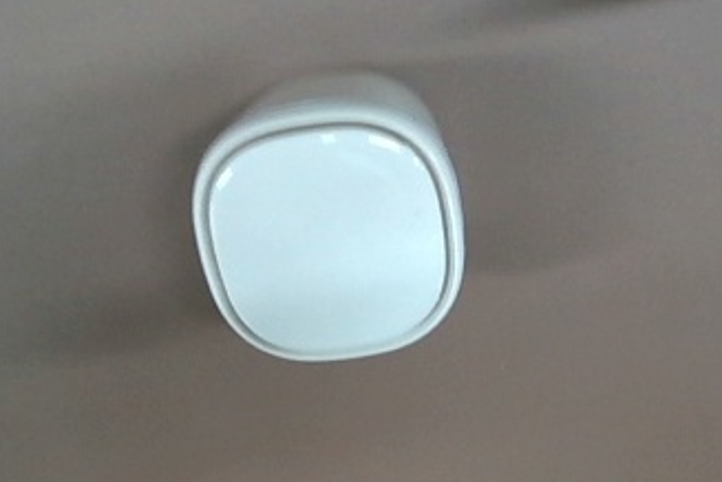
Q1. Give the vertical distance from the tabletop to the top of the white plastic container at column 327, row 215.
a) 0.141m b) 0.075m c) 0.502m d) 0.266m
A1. a)

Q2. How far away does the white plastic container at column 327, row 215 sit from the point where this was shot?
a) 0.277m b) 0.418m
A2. b)

